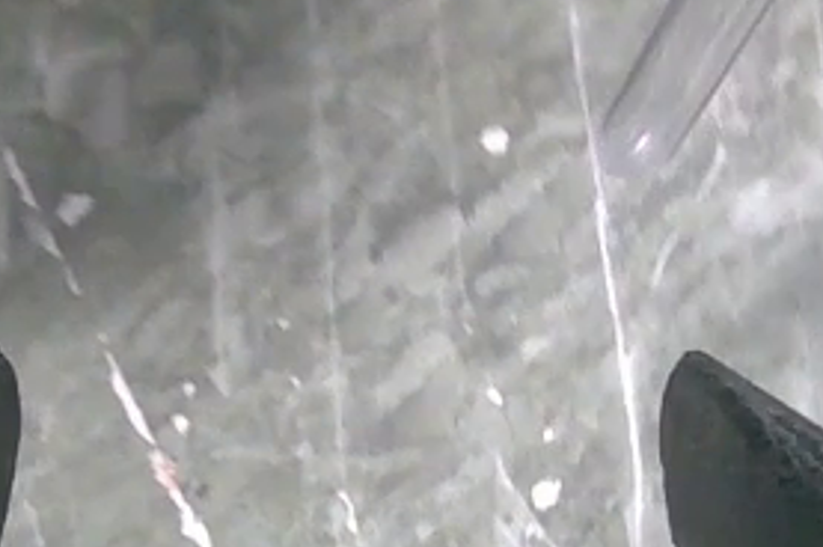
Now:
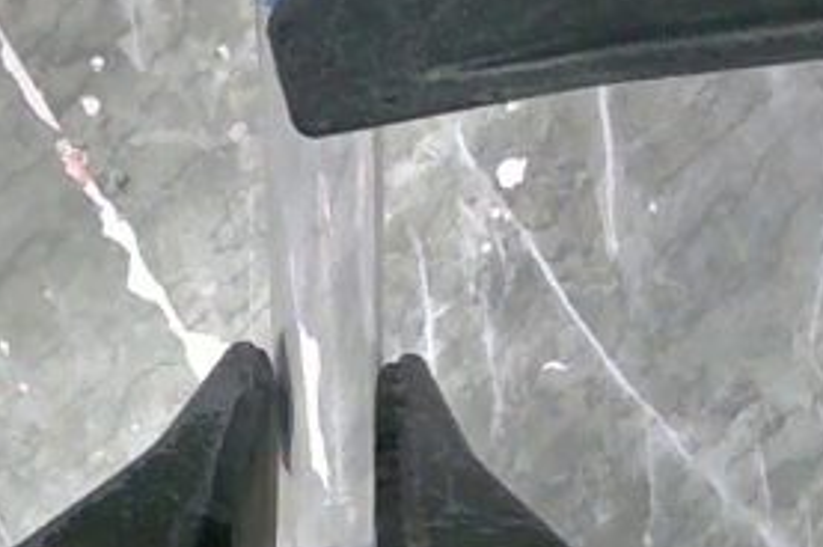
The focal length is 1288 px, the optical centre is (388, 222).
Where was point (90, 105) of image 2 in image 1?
[180, 423]
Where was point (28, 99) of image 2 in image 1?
[130, 417]
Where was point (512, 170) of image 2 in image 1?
[546, 492]
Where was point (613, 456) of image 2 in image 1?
out of view
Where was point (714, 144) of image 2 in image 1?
hidden
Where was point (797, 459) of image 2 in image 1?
out of view
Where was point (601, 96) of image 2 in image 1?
[632, 428]
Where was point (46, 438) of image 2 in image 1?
out of view
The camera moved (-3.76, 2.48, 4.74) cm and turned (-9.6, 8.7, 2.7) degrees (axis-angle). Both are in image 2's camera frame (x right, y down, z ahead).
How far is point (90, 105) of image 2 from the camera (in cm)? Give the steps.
In image 1: (180, 423)
Lens distortion: small
Corrected for the turn = (180, 423) rotated by (9.6, -8.7, -2.7) degrees = (-19, 223)
Shift in y = 223 − 105 = 118 px
Pixels from centre = 223 − 222 = 1 px
Depth = (focal length × move down − pixels from centre × move ahead) / shift = (1288 × 2.48 − 1 × 4.74) / 118 = (3194.24 − 4.74) / 118 = 3189.5 / 118 = 27.0 cm
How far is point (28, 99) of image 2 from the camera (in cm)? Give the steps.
In image 1: (130, 417)
Lens distortion: small
Corrected for the turn = (130, 417) rotated by (9.6, -8.7, -2.7) degrees = (-72, 220)
Shift in y = 220 − 99 = 121 px
Pixels from centre = 220 − 222 = -2 px
Depth = (focal length × move down − pixels from centre × move ahead) / shift = (1288 × 2.48 − (-2) × 4.74) / 121 = (3194.24 − (-9.48)) / 121 = 3203.72 / 121 = 26.5 cm
